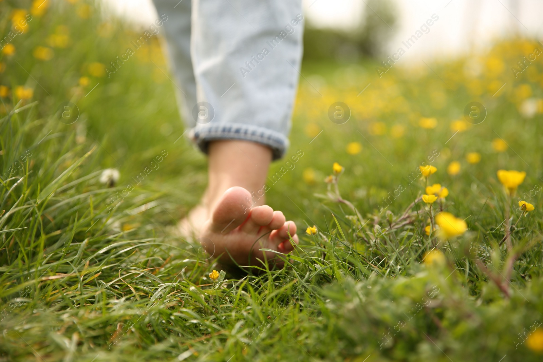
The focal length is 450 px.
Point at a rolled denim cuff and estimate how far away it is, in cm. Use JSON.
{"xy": [239, 134], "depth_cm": 63.1}
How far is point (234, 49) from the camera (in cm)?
62.1
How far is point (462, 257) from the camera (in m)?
0.497
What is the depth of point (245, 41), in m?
0.623
